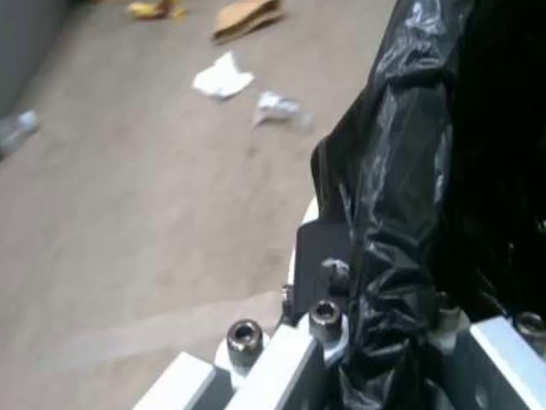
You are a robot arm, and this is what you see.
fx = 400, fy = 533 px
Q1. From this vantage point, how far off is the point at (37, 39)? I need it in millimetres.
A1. I'd estimate 1201 mm.

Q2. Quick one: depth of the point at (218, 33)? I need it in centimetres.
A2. Close to 108.8 cm.

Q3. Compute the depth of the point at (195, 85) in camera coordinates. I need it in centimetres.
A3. Depth: 96.4 cm.

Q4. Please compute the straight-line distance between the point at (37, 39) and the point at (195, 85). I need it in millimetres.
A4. Around 573 mm, point to point.

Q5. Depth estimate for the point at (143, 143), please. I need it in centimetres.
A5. Close to 85.2 cm.

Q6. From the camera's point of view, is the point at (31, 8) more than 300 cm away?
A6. No.

